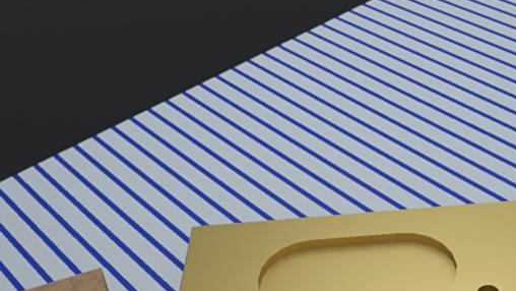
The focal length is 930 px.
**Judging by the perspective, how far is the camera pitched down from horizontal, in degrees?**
34

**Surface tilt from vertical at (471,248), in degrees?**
90

